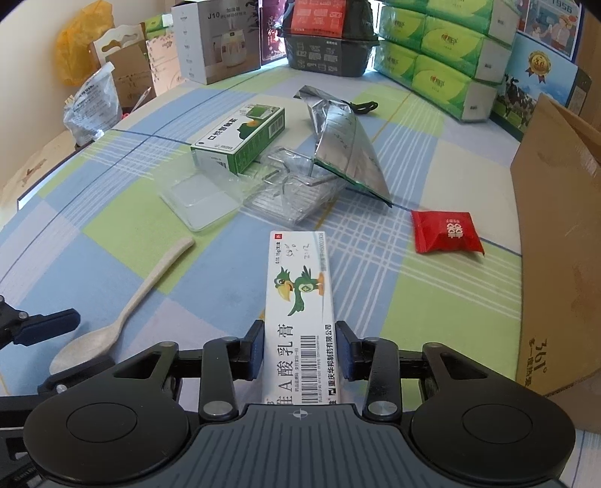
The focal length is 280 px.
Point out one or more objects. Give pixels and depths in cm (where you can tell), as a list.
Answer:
- long white ointment box (300,277): 15.1 cm
- spoon (124,315): 17.6 cm
- tall cardboard box (555,240)

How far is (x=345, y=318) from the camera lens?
0.609ft

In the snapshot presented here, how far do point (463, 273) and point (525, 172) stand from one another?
0.18 metres

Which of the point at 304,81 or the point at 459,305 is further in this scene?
the point at 304,81

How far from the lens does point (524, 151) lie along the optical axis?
0.26m

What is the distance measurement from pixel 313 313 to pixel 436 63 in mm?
481

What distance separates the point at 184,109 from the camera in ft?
1.27

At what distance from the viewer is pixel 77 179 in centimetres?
28.9

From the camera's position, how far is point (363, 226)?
0.778 feet

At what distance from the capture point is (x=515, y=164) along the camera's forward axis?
0.945 feet

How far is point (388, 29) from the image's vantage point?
40.9 centimetres

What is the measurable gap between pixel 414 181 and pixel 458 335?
17.1 centimetres

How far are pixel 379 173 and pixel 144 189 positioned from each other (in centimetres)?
24.3

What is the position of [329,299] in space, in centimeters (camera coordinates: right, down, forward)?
(1.5, 2.0, 14.2)

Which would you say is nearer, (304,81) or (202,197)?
(202,197)

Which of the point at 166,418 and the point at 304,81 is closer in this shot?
the point at 166,418

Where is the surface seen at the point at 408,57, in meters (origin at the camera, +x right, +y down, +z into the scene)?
(0.206, -0.385, 0.405)

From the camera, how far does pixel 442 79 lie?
36.1 centimetres
